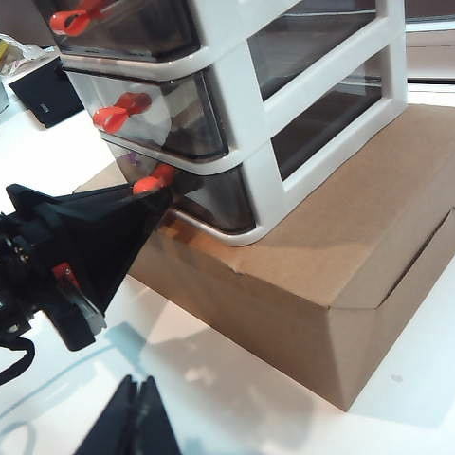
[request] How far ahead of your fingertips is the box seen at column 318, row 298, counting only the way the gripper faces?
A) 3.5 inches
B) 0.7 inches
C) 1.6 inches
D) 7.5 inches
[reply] A) 3.5 inches
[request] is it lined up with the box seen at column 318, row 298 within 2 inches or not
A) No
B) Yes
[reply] A) No
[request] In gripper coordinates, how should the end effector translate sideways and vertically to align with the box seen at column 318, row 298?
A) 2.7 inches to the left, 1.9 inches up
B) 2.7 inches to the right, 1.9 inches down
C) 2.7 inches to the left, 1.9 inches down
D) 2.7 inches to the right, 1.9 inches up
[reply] B) 2.7 inches to the right, 1.9 inches down
